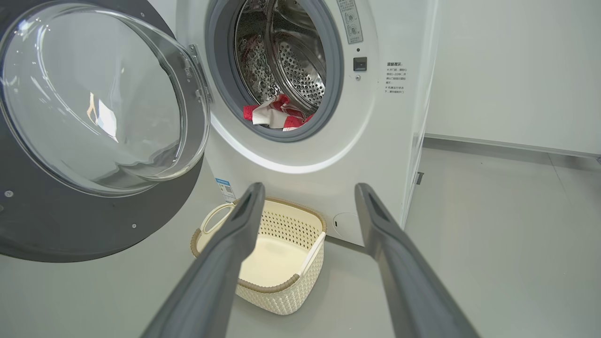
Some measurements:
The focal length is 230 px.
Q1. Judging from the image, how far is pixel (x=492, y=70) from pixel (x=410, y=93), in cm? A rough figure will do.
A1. 61

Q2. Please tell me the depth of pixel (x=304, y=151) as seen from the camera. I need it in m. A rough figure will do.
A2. 0.52

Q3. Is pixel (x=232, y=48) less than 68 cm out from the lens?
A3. Yes.

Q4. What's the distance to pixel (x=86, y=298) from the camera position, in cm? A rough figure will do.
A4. 57

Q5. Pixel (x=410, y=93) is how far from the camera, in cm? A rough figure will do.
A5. 34

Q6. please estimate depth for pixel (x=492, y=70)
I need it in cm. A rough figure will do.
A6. 70

